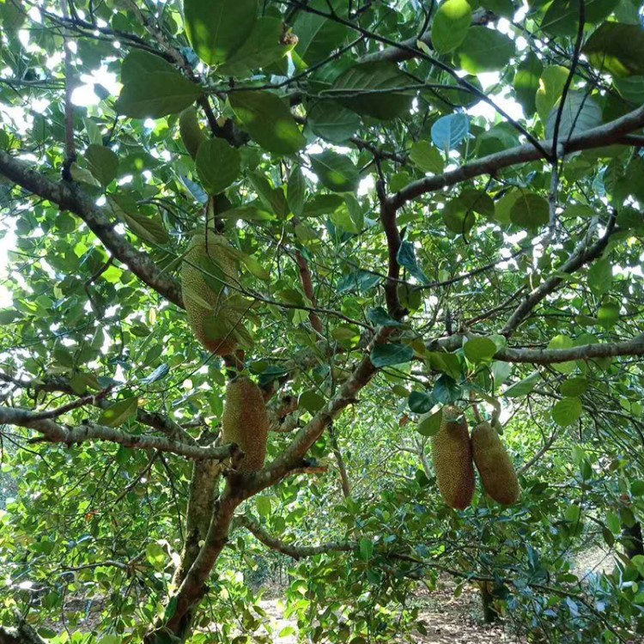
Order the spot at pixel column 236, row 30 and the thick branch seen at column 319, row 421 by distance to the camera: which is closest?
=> The spot at pixel column 236, row 30
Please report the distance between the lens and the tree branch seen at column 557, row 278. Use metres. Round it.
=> 2.49 metres
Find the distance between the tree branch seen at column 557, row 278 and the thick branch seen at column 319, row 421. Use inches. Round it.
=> 38 inches
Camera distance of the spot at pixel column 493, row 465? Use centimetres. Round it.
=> 279 centimetres
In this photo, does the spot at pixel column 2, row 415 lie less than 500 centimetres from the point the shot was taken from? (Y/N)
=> Y
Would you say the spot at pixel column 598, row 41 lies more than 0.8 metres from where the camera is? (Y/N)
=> Y
